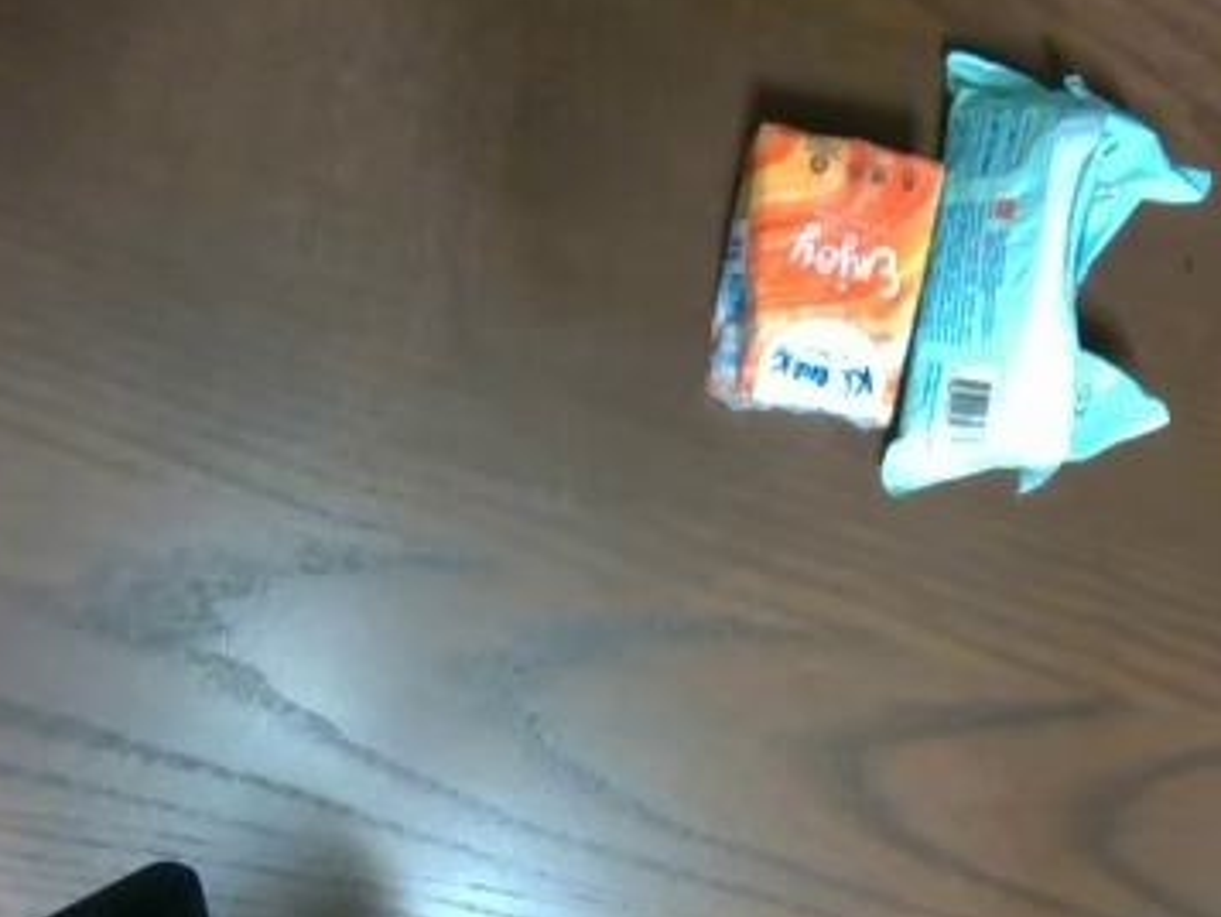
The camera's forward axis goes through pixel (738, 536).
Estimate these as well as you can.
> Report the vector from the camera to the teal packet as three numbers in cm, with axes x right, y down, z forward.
(7.8, -3.8, 31.4)
